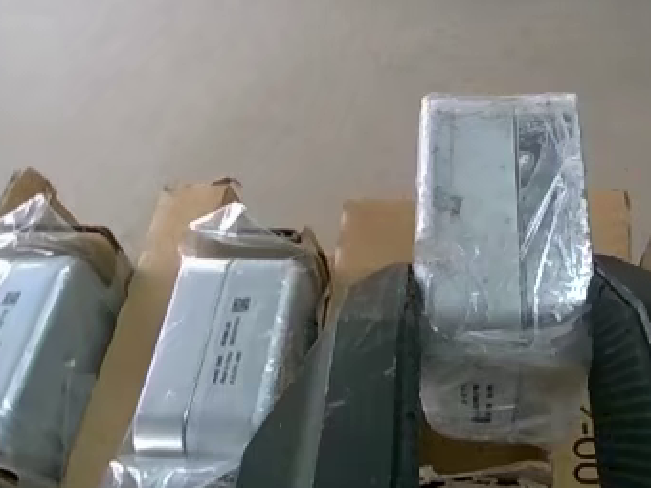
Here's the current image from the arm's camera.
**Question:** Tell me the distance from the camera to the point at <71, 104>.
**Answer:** It's 238 millimetres away.

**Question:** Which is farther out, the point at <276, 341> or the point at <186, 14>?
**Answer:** Farther: the point at <186, 14>

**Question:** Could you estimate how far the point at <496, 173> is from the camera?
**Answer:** The camera is 96 millimetres from the point at <496, 173>.

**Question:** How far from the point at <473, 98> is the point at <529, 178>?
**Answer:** My estimate is 17 millimetres.

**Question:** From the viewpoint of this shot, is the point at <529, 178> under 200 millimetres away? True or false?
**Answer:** True.

